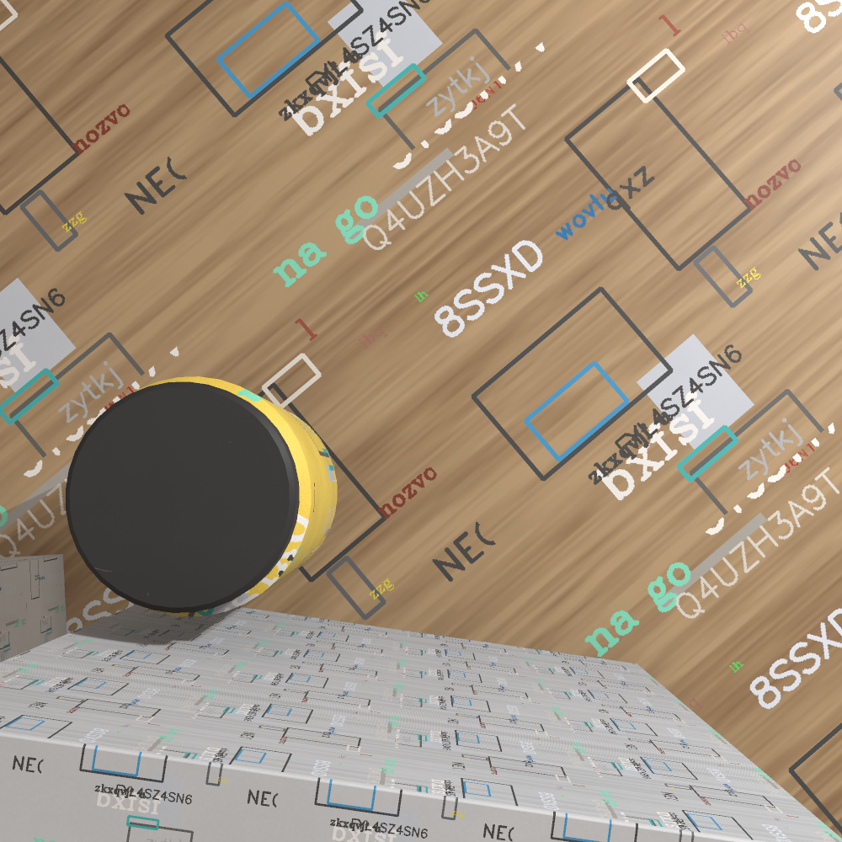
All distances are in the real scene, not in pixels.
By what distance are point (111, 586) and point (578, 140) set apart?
0.306 meters

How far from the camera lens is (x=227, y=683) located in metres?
0.353

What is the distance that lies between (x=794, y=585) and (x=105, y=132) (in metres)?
0.390

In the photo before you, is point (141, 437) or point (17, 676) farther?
point (141, 437)

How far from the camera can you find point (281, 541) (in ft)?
1.277

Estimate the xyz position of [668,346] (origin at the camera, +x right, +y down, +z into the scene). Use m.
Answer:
(0.117, -0.035, 0.543)

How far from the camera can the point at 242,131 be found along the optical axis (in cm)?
54.9

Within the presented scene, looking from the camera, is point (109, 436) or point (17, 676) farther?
point (109, 436)

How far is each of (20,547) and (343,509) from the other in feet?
0.499

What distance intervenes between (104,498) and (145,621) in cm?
8.1

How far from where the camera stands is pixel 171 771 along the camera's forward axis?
0.854 ft

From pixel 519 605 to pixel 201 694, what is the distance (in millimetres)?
232

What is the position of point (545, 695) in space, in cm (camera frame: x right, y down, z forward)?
(4.4, 9.8, 41.1)

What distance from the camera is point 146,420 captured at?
1.283ft

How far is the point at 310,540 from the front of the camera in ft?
1.461

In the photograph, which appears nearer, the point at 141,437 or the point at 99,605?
the point at 141,437

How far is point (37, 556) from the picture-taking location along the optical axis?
52.3cm

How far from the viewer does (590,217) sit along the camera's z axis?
1.791 ft

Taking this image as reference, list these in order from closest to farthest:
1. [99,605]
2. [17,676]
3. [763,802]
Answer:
[763,802], [17,676], [99,605]

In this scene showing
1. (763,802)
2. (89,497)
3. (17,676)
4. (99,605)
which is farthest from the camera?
(99,605)

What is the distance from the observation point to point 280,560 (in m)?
0.405

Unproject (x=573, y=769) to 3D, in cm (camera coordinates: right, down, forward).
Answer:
(4.0, 9.2, 30.4)

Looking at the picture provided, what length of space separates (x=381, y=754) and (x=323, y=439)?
263 millimetres
